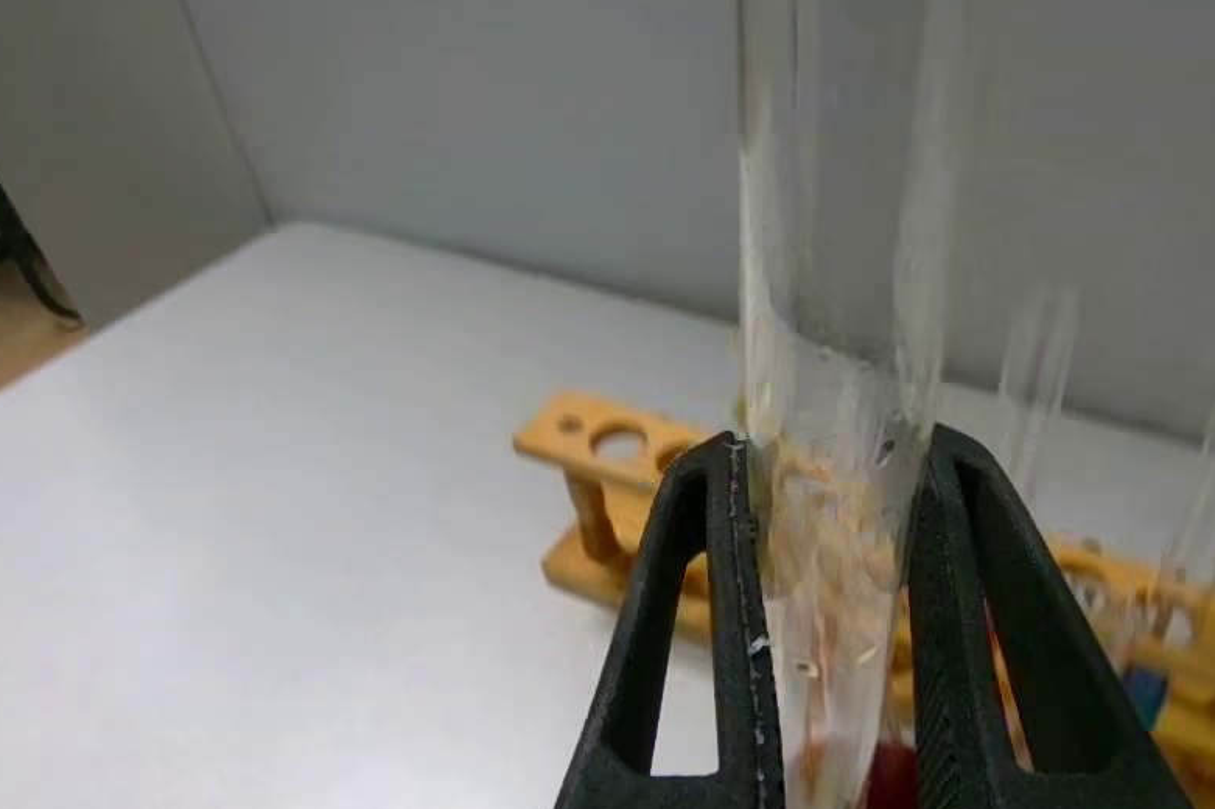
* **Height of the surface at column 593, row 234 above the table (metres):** 0.039
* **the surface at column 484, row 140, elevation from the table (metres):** 0.088
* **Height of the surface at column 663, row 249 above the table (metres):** 0.039
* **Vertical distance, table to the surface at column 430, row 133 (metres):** 0.087
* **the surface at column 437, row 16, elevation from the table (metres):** 0.159
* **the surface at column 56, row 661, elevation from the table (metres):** 0.000
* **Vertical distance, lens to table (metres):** 0.329
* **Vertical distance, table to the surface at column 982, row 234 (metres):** 0.090
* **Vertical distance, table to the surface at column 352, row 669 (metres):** 0.000
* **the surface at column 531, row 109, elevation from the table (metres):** 0.113
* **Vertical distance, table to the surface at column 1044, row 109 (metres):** 0.156
